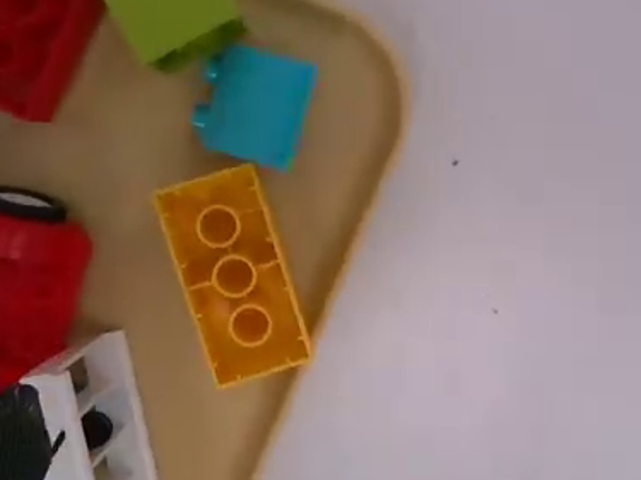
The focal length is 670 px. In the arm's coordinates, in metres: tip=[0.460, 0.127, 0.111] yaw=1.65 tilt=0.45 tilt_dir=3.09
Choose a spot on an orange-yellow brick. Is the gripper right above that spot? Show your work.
Orange-yellow brick: at (262, 277)
Where the gripper would land: (345, 284)
Error right in the image ≈ -0.027 m
Error up in the image ≈ 0.005 m
Image right, in the arm's axes = (cos(yaw), sin(yaw)) = (cos(1.65), sin(1.65)) = (-0.079, 0.997)
Image up, in the arm's axes = (-sin(yaw), cos(yaw)) = (-0.997, -0.079)
Move = error right × image right + error up × image up = -0.027 × (-0.079, 0.997) + 0.005 × (-0.997, -0.079) = (-0.003, -0.027) m
Target = tip + move = (0.460, 0.127) + (-0.003, -0.027) = (0.457, 0.100) m
Length of the move = √((-0.003)² + (-0.027)²) = 0.027 m
Lined up (within 0.02 m)? 0.027 ≥ 0.02, so no
